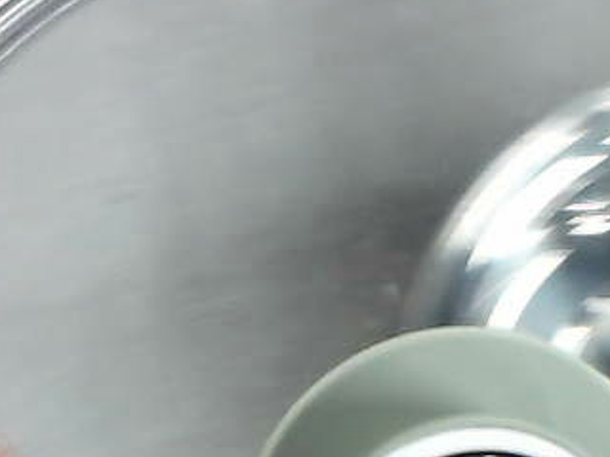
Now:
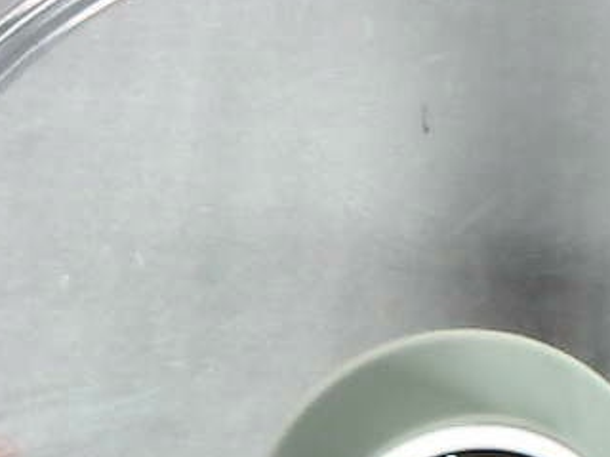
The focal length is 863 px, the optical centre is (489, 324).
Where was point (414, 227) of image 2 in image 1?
[136, 296]
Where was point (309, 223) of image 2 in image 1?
[30, 324]
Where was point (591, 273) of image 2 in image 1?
[321, 288]
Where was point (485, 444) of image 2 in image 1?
moved
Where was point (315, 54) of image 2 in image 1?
out of view
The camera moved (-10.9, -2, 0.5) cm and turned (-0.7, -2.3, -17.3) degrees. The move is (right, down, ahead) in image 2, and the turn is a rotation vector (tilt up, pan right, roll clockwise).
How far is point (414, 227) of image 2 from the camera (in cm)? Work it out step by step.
Match in image 1: (136, 296)
Lens distortion: small
Without the rotation = (136, 296) rotated by (0.7, 2.3, 17.3) degrees = (200, 189)
Shift in x = 200 - 414 = -214 px
Pixels from centre = 200 - 489 = -289 px
Depth = (focal length * move right - pixels from centre * move ahead) / shift = (863 * (-10.9) - (-289) * 0.5) / (-214) = (-9406.7 - (-144.5)) / (-214) = -9262.2 / (-214) = 43.3 cm
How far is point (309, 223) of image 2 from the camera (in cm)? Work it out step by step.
Match in image 1: (30, 324)
Lens distortion: small
Without the rotation = (30, 324) rotated by (0.7, 2.3, 17.3) degrees = (94, 185)
Shift in x = 94 - 309 = -215 px
Pixels from centre = 94 - 489 = -395 px
Depth = (focal length * move right - pixels from centre * move ahead) / shift = (863 * (-10.9) - (-395) * 0.5) / (-215) = (-9406.7 - (-197.5)) / (-215) = -9209.2 / (-215) = 42.8 cm
